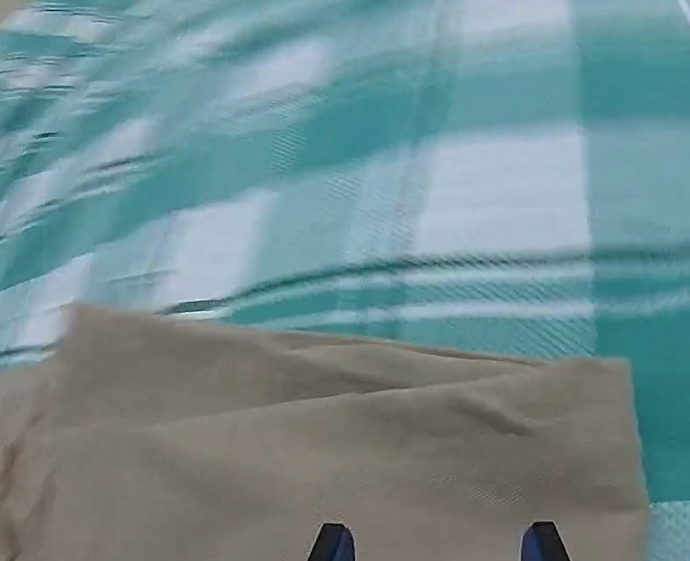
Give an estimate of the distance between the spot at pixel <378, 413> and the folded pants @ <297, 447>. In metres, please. 0.033 m.
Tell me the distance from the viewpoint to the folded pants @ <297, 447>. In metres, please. 0.189 m.
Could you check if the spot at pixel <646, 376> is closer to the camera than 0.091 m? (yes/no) No.
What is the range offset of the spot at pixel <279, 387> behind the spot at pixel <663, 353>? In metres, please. 0.056 m.
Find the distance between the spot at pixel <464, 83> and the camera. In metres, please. 0.287 m.
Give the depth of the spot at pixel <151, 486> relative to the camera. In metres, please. 0.209 m.
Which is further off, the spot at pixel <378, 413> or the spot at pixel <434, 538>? The spot at pixel <378, 413>.
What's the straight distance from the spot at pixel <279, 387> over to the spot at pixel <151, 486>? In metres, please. 0.073 m.
